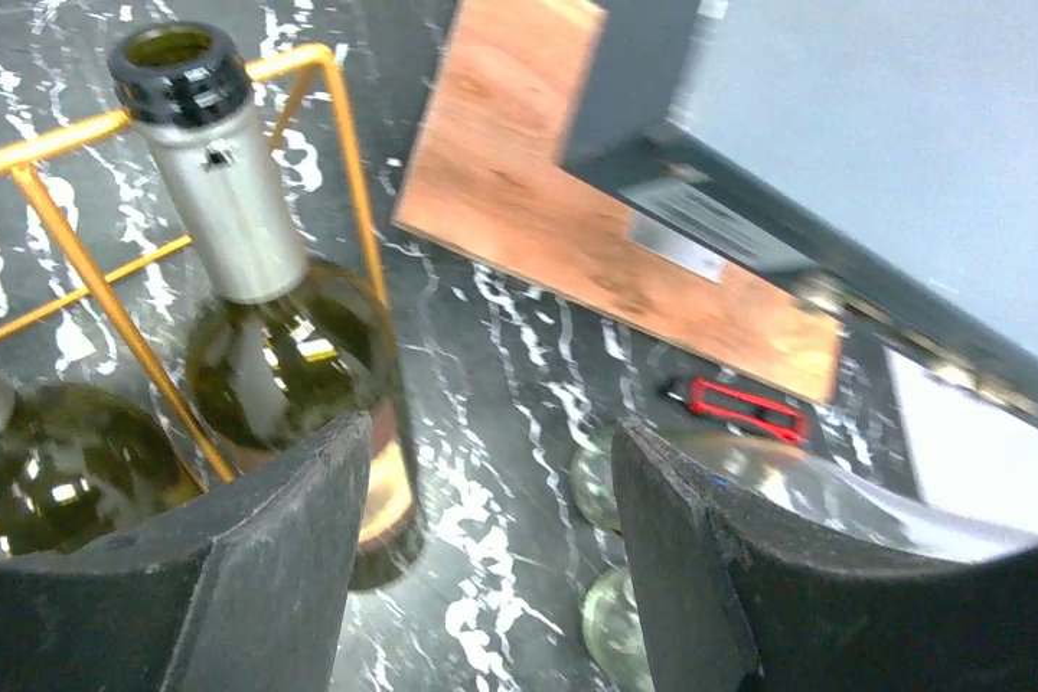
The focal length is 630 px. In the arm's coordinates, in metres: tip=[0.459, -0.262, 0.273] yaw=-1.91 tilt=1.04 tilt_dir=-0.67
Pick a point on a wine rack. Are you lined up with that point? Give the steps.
Wine rack: at (82, 274)
Going straight down, the gripper lands at: (289, 409)
Gap right in the picture: about -0.089 m
Gap up in the picture: about 0.040 m
Picture right, in the arm's axes = (cos(yaw), sin(yaw)) = (cos(-1.91), sin(-1.91)) = (-0.333, -0.943)
Picture up, in the arm's axes = (-sin(yaw), cos(yaw)) = (0.943, -0.333)
Move = gap right * picture right + gap up * picture up = -0.089 * (-0.333, -0.943) + 0.040 * (0.943, -0.333) = (0.067, 0.071) m
Goal = tip + move = (0.459, -0.262) + (0.067, 0.071) = (0.526, -0.191) m
Length of the move = sqrt(0.067^2 + 0.071^2) = 0.098 m
Lined up (within 0.02 m)? 0.098 >= 0.02, so no
